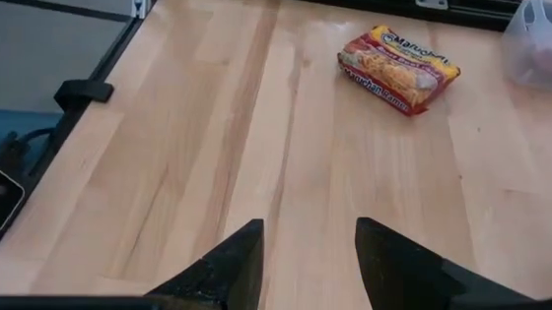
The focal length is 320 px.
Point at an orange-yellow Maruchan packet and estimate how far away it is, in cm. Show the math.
Pixel: (398, 69)
Opposite edges: (356, 39), (438, 94)
Span in pixels = sqrt((438 - 356)^2 + (94 - 39)^2) = 99 px
True span: about 12.2 cm
Depth = focal length * true span / span in pixels = 320 * 12.2 / 99 = 39.4 cm
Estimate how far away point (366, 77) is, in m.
0.39
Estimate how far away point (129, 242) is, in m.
0.27
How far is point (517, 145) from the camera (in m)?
0.37
